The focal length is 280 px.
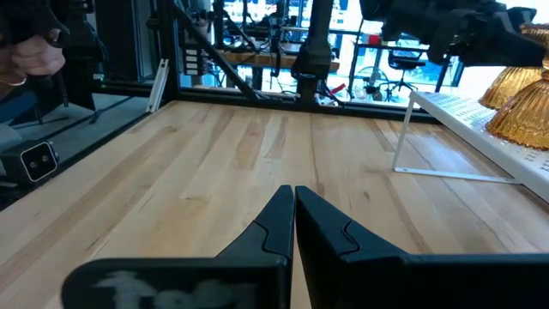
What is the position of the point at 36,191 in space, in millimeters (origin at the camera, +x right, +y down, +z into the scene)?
(-312, 49, 363)

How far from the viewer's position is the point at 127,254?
0.925 ft

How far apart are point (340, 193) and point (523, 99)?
228 millimetres

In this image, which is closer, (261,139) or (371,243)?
(371,243)

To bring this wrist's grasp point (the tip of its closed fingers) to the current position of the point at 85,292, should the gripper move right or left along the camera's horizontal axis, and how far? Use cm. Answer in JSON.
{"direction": "left", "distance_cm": 3.4}

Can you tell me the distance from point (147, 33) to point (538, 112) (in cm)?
87.1

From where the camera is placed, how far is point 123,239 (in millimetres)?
301

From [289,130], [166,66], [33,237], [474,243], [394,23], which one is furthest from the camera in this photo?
[166,66]

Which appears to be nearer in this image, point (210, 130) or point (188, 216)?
point (188, 216)

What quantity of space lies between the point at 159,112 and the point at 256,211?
1.438 feet

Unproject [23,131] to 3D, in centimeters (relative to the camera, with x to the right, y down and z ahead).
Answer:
(-47.3, -4.3, 52.2)

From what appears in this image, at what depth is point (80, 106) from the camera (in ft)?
2.200

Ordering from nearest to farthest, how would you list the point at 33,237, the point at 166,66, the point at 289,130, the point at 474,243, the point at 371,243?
the point at 371,243 → the point at 33,237 → the point at 474,243 → the point at 289,130 → the point at 166,66

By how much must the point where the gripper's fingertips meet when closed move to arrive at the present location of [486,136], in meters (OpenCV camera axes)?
(0.194, -0.036, 0.155)

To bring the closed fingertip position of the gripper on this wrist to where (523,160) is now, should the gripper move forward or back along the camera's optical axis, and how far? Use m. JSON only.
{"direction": "forward", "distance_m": 0.108}

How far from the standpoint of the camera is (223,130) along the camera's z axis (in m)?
0.594

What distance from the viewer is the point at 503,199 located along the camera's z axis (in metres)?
0.418

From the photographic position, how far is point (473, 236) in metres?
0.339

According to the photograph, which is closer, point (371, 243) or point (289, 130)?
point (371, 243)

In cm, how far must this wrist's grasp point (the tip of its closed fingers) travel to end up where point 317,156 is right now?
40.5

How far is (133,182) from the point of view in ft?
1.302

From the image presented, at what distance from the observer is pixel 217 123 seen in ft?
2.061

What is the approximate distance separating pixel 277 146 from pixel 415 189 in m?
0.249

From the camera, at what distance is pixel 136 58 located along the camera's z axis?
2.661 ft

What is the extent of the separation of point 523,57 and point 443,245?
0.219 metres

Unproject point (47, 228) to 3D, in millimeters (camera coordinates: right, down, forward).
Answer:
(-251, 83, 307)

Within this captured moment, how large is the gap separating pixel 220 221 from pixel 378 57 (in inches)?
119.91
